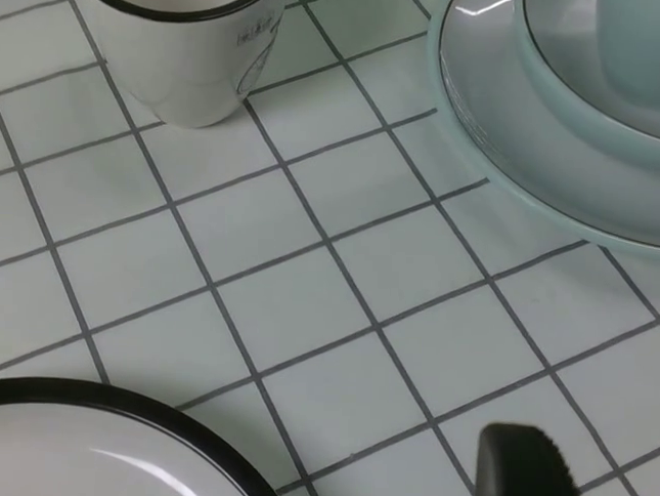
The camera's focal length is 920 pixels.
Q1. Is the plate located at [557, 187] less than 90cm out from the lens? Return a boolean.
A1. true

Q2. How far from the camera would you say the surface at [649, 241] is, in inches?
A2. It's roughly 13.8in from the lens.

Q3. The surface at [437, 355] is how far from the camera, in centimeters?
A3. Approximately 33.5cm.

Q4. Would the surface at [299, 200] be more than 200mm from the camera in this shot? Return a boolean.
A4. true

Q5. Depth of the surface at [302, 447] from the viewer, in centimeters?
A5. The camera is 31.2cm from the surface at [302, 447].

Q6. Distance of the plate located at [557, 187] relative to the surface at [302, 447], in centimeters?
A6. 14.5cm

